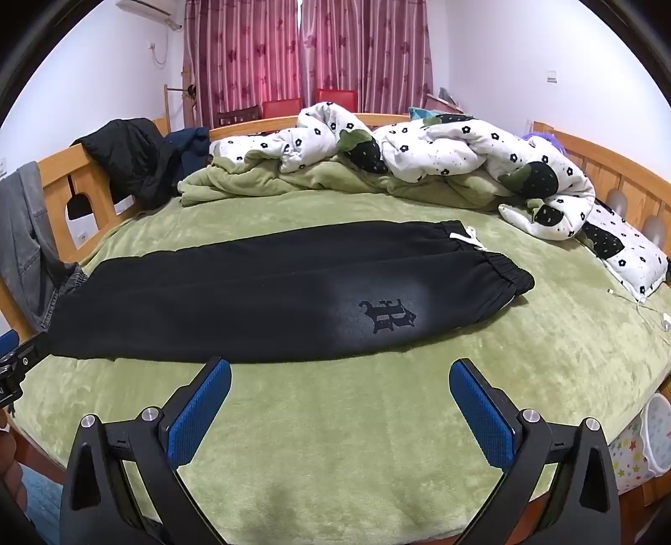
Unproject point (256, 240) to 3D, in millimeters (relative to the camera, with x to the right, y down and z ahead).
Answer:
(-185, -101, 542)

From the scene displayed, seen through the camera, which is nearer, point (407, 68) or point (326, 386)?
point (326, 386)

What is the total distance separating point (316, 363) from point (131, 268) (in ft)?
1.729

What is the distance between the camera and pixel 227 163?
782 millimetres

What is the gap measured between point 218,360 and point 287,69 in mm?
2592

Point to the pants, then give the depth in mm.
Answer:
(260, 289), 379 mm

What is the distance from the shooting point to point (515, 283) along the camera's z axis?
34.8 cm

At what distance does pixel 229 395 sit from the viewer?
26.0 cm

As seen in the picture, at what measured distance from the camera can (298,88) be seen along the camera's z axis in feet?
5.968

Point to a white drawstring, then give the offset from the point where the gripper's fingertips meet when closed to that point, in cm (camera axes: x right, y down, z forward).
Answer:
(465, 234), offset (26.4, -14.4, 36.7)

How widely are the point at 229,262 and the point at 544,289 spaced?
0.636 meters

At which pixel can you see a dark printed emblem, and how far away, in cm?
(388, 315), 33.7 cm

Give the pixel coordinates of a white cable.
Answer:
(646, 310)

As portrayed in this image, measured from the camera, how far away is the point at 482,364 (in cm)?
28.4

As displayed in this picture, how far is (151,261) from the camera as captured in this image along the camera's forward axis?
19.40 inches

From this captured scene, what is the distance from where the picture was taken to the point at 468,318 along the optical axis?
328 millimetres

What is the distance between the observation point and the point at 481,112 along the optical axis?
1531mm

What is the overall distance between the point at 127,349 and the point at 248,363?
0.210 metres

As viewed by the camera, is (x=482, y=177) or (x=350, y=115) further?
(x=350, y=115)

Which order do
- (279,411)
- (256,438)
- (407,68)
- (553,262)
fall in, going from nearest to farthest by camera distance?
(256,438), (279,411), (553,262), (407,68)

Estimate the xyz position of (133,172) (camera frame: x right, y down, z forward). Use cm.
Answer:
(-75.8, -41.5, 64.8)
